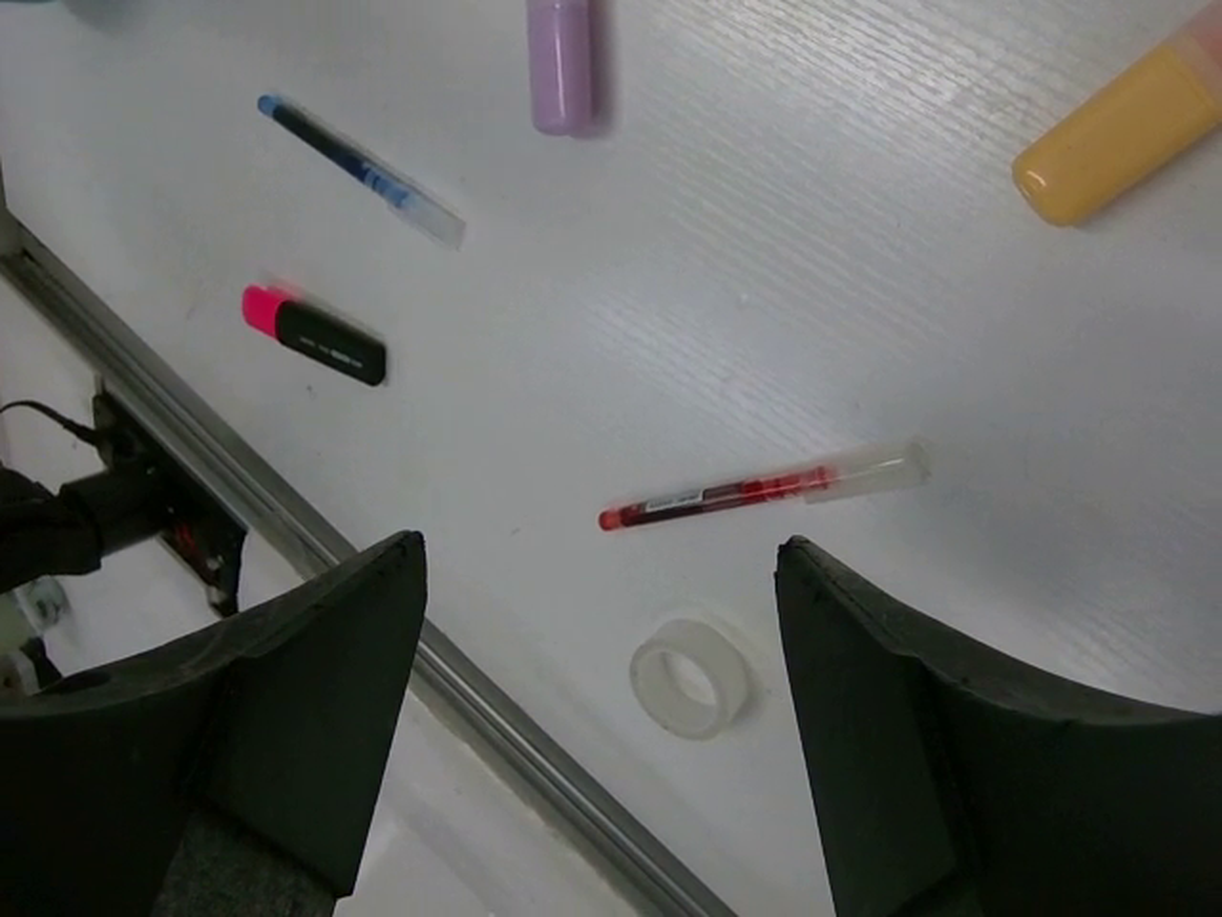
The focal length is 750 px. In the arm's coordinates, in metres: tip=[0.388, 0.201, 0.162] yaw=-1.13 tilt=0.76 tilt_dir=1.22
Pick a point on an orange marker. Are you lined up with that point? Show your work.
Orange marker: pixel (1117, 138)
Spot straight below the gripper: (844, 388)
Offset right in the picture ~ 0.068 m
Offset up in the picture ~ 0.079 m
Picture right, in the arm's axes = (cos(yaw), sin(yaw)) = (cos(-1.13), sin(-1.13)) = (0.427, -0.904)
Picture up, in the arm's axes = (-sin(yaw), cos(yaw)) = (0.904, 0.427)
Move = offset right * picture right + offset up * picture up = 0.068 * (0.427, -0.904) + 0.079 * (0.904, 0.427) = (0.100, -0.028) m
Goal = tip + move = (0.388, 0.201) + (0.100, -0.028) = (0.488, 0.173) m
Length of the move = sqrt(0.100**2 + (-0.028)**2) = 0.104 m
Lined up (within 0.02 m)? 0.104 >= 0.02, so no
